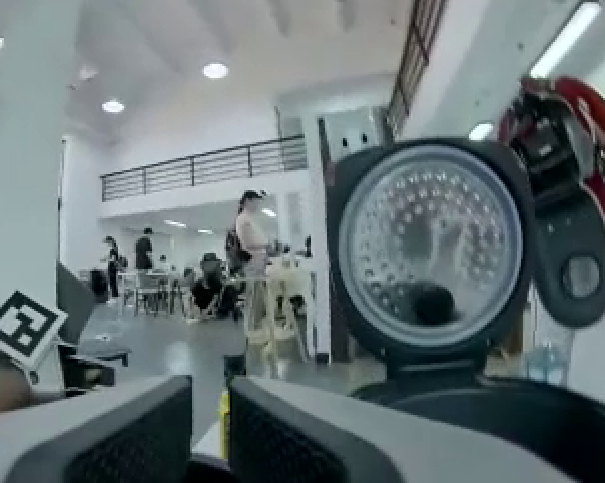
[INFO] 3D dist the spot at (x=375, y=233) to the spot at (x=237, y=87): 6.4 m
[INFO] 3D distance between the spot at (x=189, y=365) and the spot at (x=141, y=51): 5.6 m
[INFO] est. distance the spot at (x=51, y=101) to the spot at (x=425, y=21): 3.7 m
